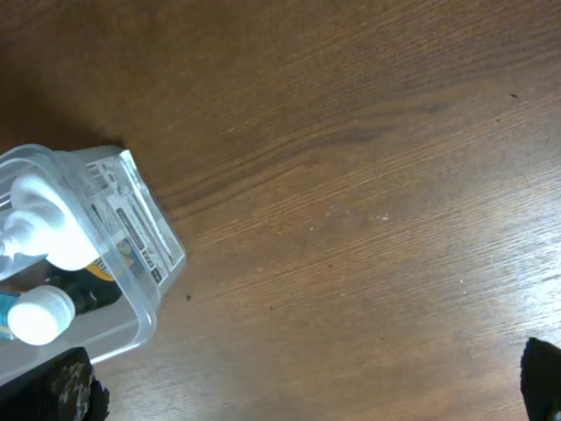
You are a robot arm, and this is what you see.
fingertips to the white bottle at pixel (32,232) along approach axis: 4.5 in
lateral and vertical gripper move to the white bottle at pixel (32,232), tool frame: 5.2 in left; 0.9 in down
